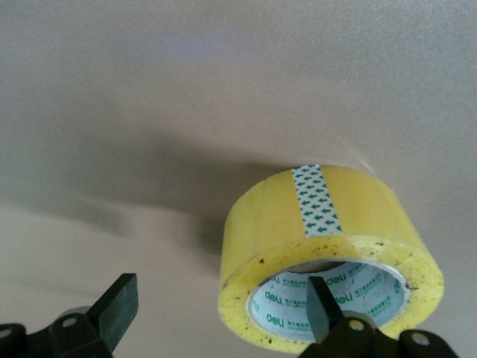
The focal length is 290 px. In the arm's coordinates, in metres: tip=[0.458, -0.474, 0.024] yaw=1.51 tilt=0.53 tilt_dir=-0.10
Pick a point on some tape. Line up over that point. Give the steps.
Tape: at (330, 223)
Going straight down, the gripper lands at: (222, 291)
Offset right in the picture ≈ 0.049 m
Offset up in the picture ≈ 0.060 m
Picture right, in the arm's axes = (cos(yaw), sin(yaw)) = (cos(1.51), sin(1.51)) = (0.061, 0.998)
Picture up, in the arm's axes = (-sin(yaw), cos(yaw)) = (-0.998, 0.061)
Move = offset right × picture right + offset up × picture up = 0.049 × (0.061, 0.998) + 0.060 × (-0.998, 0.061) = (-0.057, 0.053) m
Goal = tip + move = (0.458, -0.474) + (-0.057, 0.053) = (0.401, -0.421) m
Distance to move = √((-0.057)² + 0.053²) = 0.078 m
Lined up to begin with (within 0.02 m)? 0.078 ≥ 0.02, so no
